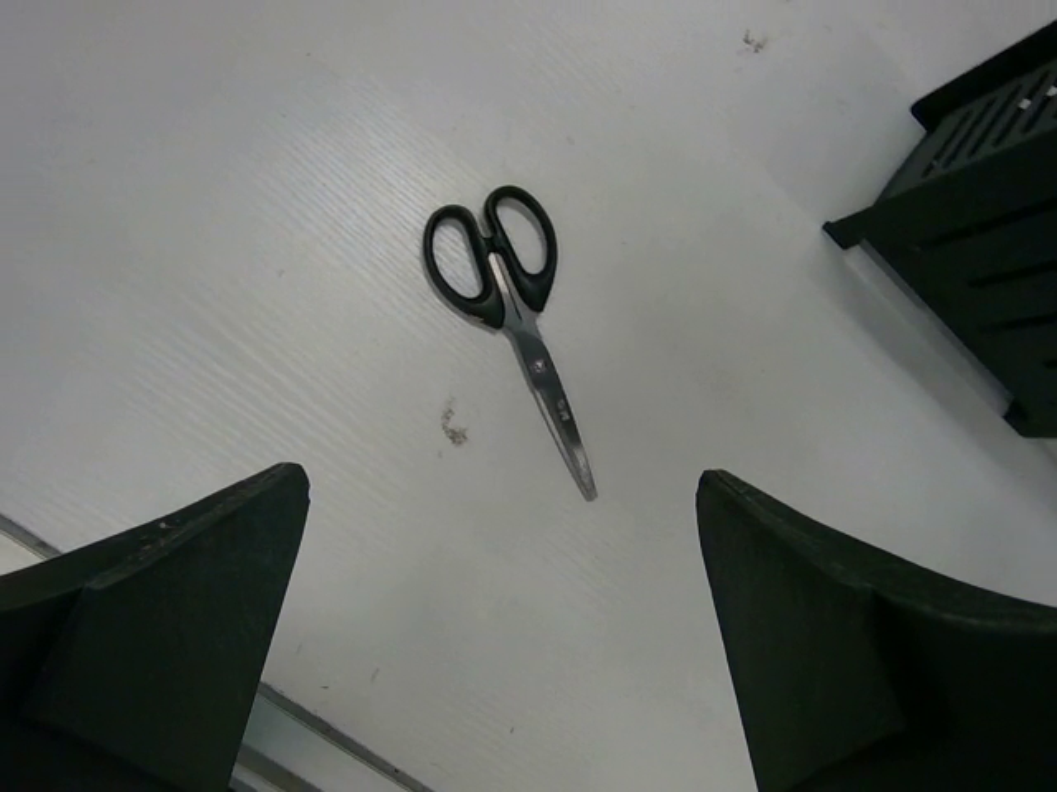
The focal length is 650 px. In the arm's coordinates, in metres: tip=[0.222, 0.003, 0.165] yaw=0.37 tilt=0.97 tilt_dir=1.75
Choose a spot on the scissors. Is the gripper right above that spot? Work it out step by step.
Scissors: at (507, 304)
Spot straight below the gripper: (417, 463)
Offset right in the image ≈ 0.041 m
Offset up in the image ≈ 0.075 m
Image right, in the arm's axes = (cos(yaw), sin(yaw)) = (cos(0.37), sin(0.37)) = (0.932, 0.362)
Image up, in the arm's axes = (-sin(yaw), cos(yaw)) = (-0.362, 0.932)
Move = offset right × image right + offset up × image up = 0.041 × (0.932, 0.362) + 0.075 × (-0.362, 0.932) = (0.011, 0.085) m
Goal = tip + move = (0.222, 0.003) + (0.011, 0.085) = (0.233, 0.088) m
Length of the move = √(0.011² + 0.085²) = 0.086 m
Lined up (within 0.02 m)? 0.086 ≥ 0.02, so no
